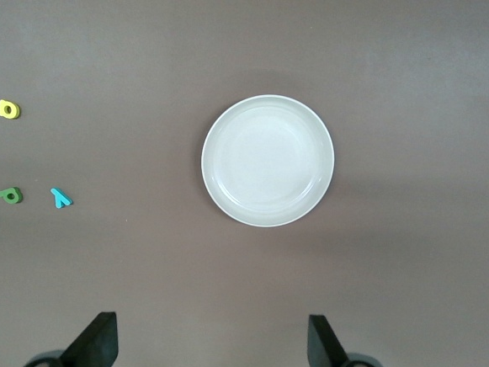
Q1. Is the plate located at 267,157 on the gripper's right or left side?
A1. Should be right.

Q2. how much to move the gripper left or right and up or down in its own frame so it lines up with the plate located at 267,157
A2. The gripper should go 6.0 cm right and 9.0 cm up.

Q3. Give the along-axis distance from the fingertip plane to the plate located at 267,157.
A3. Around 34.9 cm to go.

